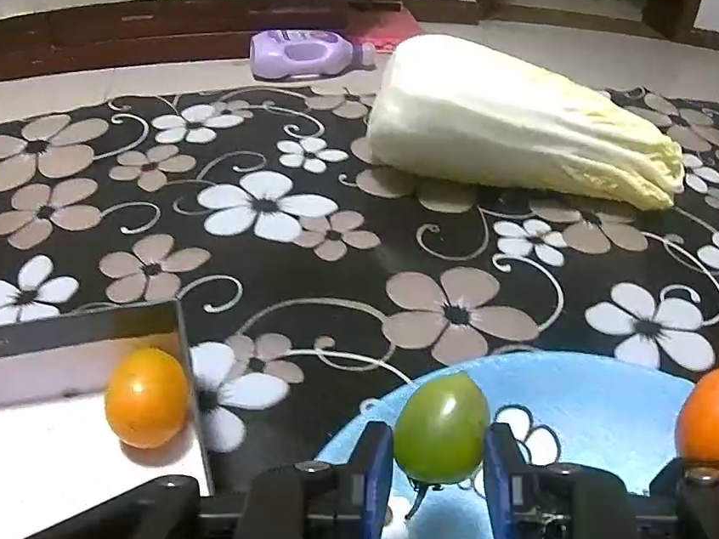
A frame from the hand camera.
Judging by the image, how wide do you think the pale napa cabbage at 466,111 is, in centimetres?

7.4

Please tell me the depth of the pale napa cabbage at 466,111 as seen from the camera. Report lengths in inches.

13.6

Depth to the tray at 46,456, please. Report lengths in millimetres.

206

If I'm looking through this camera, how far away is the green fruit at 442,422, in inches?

6.1

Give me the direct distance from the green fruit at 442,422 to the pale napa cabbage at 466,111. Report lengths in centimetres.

23.4

